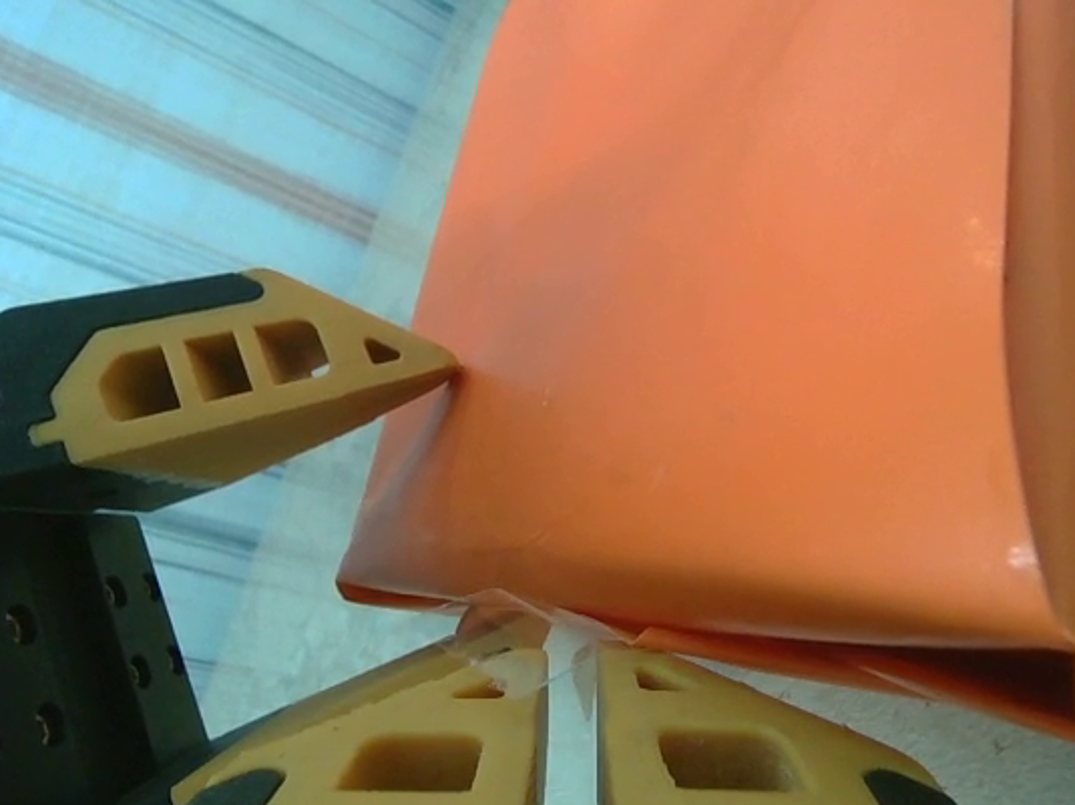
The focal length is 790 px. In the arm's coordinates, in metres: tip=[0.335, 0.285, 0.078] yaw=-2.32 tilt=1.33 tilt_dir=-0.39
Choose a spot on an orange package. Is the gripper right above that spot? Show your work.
Orange package: at (818, 292)
Where the gripper would land: (575, 681)
Offset right in the image ≈ 0.050 m
Offset up in the image ≈ 0.019 m
Image right, in the arm's axes = (cos(yaw), sin(yaw)) = (cos(-2.32), sin(-2.32)) = (-0.681, -0.732)
Image up, in the arm's axes = (-sin(yaw), cos(yaw)) = (0.732, -0.681)
Move = offset right * image right + offset up * image up = 0.050 * (-0.681, -0.732) + 0.019 * (0.732, -0.681) = (-0.020, -0.050) m
Target = tip + move = (0.335, 0.285) + (-0.020, -0.050) = (0.315, 0.235) m
Distance to move = sqrt((-0.020)^2 + (-0.050)^2) = 0.054 m
Lined up (within 0.02 m)? 0.054 >= 0.02, so no
